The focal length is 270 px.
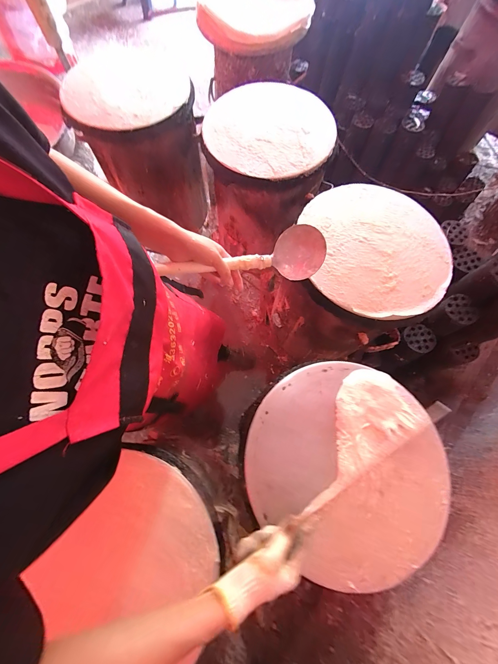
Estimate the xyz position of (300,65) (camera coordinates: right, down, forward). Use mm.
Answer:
(304, -1559, 1594)

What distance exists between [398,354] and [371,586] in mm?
706

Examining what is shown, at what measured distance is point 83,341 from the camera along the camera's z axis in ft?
0.861

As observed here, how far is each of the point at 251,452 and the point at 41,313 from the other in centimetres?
40.9

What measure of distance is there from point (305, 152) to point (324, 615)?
1.572 meters

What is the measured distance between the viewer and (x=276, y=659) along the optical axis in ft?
3.203

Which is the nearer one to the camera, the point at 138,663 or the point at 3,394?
the point at 3,394

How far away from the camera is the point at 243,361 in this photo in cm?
142.6

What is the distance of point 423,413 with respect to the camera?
54.7 cm

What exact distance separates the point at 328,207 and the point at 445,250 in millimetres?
316

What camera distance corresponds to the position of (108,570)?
0.445 metres

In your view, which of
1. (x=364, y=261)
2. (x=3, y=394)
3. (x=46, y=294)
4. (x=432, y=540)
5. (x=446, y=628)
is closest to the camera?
(x=3, y=394)

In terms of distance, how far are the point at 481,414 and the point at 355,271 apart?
42.48 inches

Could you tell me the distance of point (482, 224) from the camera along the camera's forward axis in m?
1.897

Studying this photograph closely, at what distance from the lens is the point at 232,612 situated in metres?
0.332

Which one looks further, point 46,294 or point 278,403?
point 278,403

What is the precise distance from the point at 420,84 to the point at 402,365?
1.350 meters

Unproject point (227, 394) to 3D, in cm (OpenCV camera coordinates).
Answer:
(-11.0, 31.7, 137.5)

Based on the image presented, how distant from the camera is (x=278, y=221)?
913mm

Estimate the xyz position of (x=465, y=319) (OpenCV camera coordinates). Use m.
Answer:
(0.673, -0.040, 0.849)

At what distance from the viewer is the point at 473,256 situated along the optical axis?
0.928 m

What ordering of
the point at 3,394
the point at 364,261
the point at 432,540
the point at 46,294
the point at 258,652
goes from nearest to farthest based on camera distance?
1. the point at 3,394
2. the point at 46,294
3. the point at 432,540
4. the point at 364,261
5. the point at 258,652

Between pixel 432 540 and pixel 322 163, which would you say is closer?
pixel 432 540
